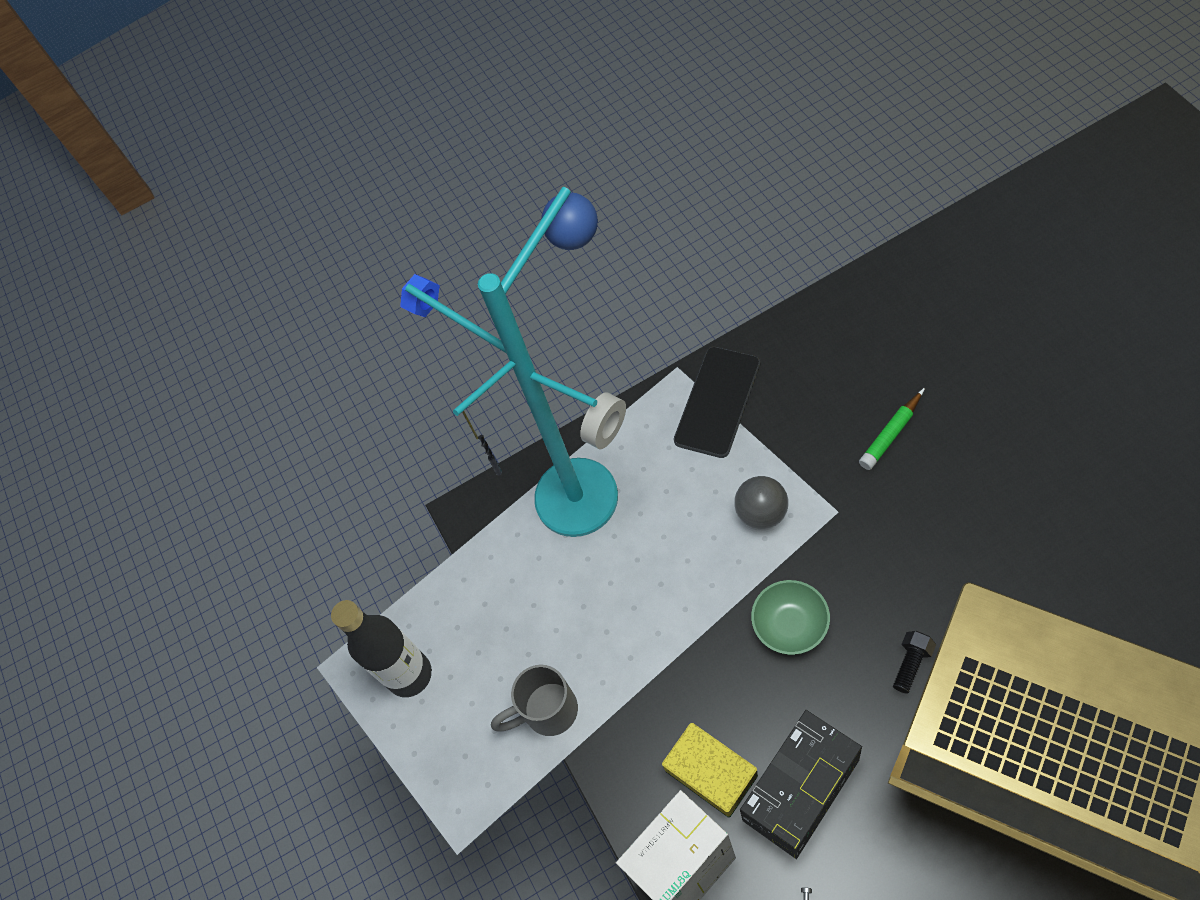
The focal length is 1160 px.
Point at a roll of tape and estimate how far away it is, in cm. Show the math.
Pixel: (603, 421)
Opposite edges: (591, 444), (615, 396)
Size in pixels = √((615 - 591)² + (444 - 396)²) = 54 px
Physical size ≈ 5.6 cm
Distance = focal length × physical size / size in pixels = 1160 × 5.6 / 54 = 120.3 cm
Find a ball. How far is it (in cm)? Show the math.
Pixel: (761, 502)
Opposite edges: (734, 503), (787, 503)
Size in pixels = 787 - 734 = 53 px
Physical size ≈ 6.4 cm
Distance = focal length × physical size / size in pixels = 1160 × 6.4 / 53 = 140.1 cm
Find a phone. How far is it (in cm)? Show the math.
Pixel: (717, 402)
Opposite edges: (691, 392), (743, 411)
Size in pixels = √((743 - 691)² + (411 - 392)²) = 55 px
Physical size ≈ 7.4 cm
Distance = focal length × physical size / size in pixels = 1160 × 7.4 / 55 = 156.1 cm
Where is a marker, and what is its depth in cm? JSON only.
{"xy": [889, 433], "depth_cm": 147.3}
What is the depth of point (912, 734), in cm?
130.9
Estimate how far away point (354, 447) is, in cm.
236.0
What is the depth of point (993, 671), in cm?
132.5
